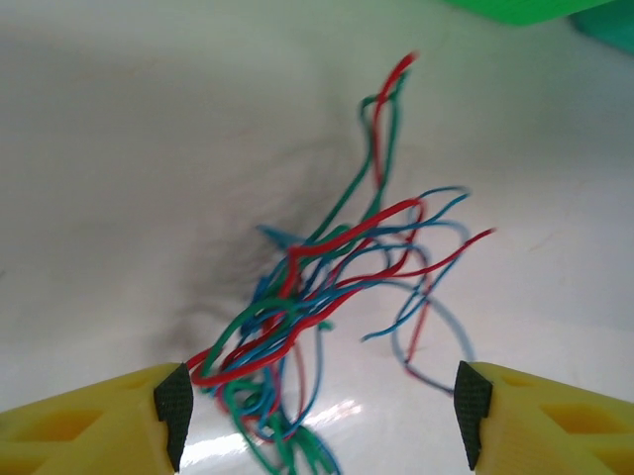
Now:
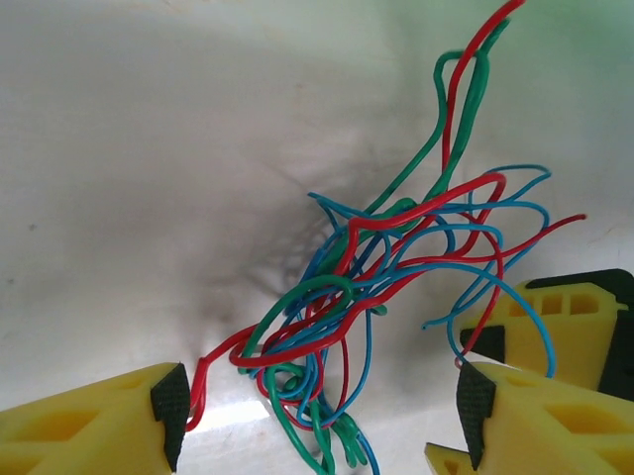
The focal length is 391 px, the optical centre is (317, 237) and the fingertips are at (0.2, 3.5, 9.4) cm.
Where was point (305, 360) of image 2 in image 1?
[262, 379]
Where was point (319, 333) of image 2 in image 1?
[269, 350]
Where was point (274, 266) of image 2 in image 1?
[229, 292]
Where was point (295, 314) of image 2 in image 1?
[247, 334]
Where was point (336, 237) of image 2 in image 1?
[281, 264]
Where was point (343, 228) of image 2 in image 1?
[287, 255]
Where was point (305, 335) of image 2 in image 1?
[257, 352]
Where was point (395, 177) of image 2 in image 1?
[335, 205]
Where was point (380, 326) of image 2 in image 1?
[331, 340]
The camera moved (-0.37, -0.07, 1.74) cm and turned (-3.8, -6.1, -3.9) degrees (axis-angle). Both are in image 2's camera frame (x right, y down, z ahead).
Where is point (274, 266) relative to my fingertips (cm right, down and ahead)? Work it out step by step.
Match in image 1: (229, 292)
Lens distortion: small
With the camera's turn undone = (229, 292) rotated by (3.8, 6.1, 3.9) degrees = (270, 260)
Parallax in y = 260 - 266 = -6 px, too small to triangulate
Estimated depth ≈ 14.7 cm
Right of the camera = (x - centre x) × depth / focal length = (274 - 317) × 14.7 / 391 = -1.6 cm
Down from the camera = (y - centre y) × depth / focal length = (266 - 237) × 14.7 / 391 = 1.1 cm
Offset = (right, down, depth) - fingertips = (-1.6, 1.1, 14.7) - (0.2, 3.5, 9.4) = (-1.8, -2.4, 5.3) cm
If I closed now, would that point be between the fingertips? no
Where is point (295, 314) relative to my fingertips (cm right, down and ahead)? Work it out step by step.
Match in image 1: (247, 334)
Lens distortion: small, but the shift is too small to rely on once the turn is undone
Estimated depth ≈ 12.7 cm
Right of the camera = (x - centre x) × depth / focal length = (295 - 317) × 12.7 / 391 = -0.7 cm
Down from the camera = (y - centre y) × depth / focal length = (314 - 237) × 12.7 / 391 = 2.5 cm
Offset = (right, down, depth) - fingertips = (-0.7, 2.5, 12.7) - (0.2, 3.5, 9.4) = (-0.9, -1.0, 3.3) cm
If I closed now, would that point be between the fingertips? no
